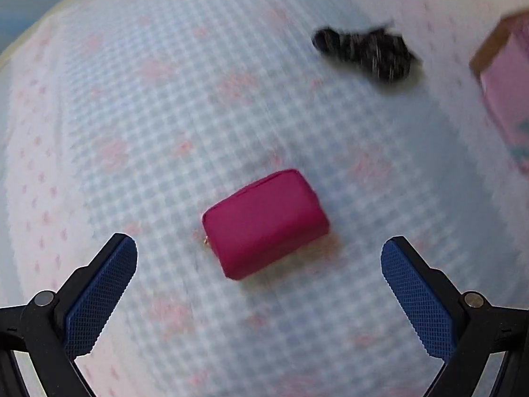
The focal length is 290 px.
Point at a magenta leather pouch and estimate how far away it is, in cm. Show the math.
Pixel: (274, 216)
Opposite edges: (212, 250), (315, 194)
Span in the image = √((315 − 212)² + (250 − 194)²) = 117 px
Physical span ≈ 10.0 cm
Depth = focal length × physical span ÷ span in the image = 290 × 10.0 ÷ 117 = 24.8 cm
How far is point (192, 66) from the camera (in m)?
0.339
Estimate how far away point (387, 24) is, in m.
0.326
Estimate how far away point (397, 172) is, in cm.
27.3
